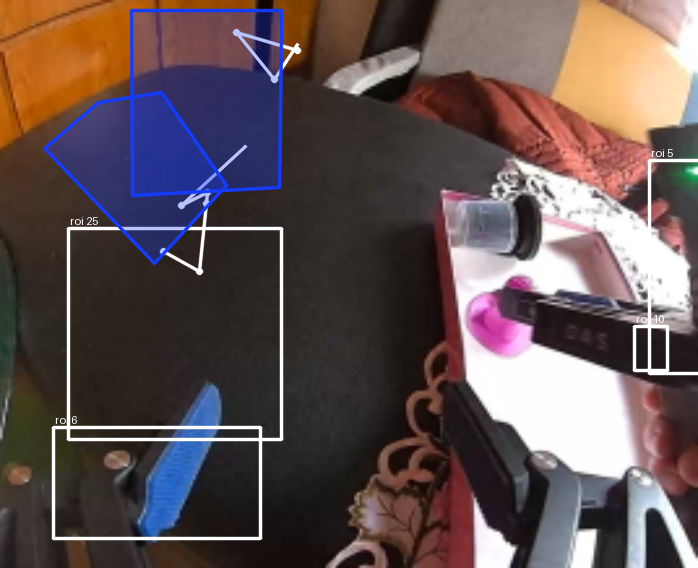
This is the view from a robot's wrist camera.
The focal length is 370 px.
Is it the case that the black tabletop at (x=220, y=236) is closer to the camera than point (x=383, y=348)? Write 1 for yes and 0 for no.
0
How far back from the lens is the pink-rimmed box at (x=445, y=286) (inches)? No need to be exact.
10 inches
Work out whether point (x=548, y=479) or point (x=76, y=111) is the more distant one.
Point (x=76, y=111)
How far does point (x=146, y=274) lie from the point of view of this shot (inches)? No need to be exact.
10 inches
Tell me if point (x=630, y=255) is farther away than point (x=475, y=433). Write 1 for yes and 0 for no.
1
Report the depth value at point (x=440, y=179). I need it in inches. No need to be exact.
15 inches
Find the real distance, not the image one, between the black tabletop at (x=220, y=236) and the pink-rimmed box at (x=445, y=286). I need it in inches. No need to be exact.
7 inches
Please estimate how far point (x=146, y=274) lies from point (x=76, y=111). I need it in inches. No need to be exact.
18 inches
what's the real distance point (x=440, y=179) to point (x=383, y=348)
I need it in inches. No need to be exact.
9 inches
